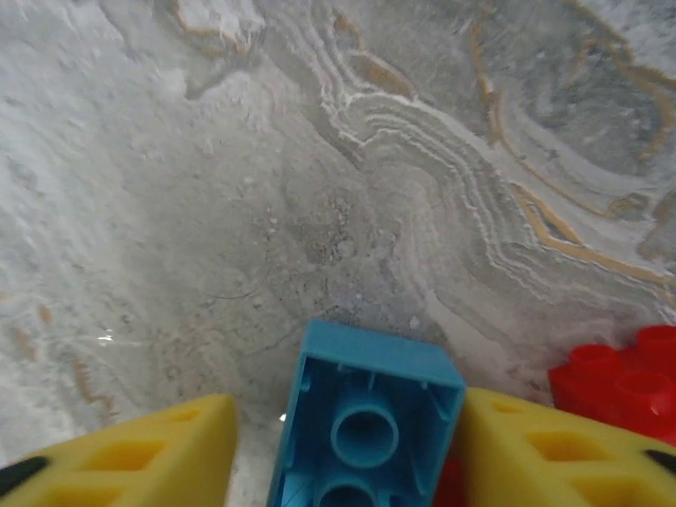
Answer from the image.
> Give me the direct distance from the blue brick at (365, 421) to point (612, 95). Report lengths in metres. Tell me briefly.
The 3D distance between the blue brick at (365, 421) and point (612, 95) comes to 0.090 m.
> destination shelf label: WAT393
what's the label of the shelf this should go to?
WAT393
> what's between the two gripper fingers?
a blue toy brick
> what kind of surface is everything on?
it's a grey, marble-look surface with white and tan swirls.
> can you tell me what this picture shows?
a blue toy brick sits between two yellow gripper fingers on a grey marbled surface, with red studded toy brick pieces off to the right.
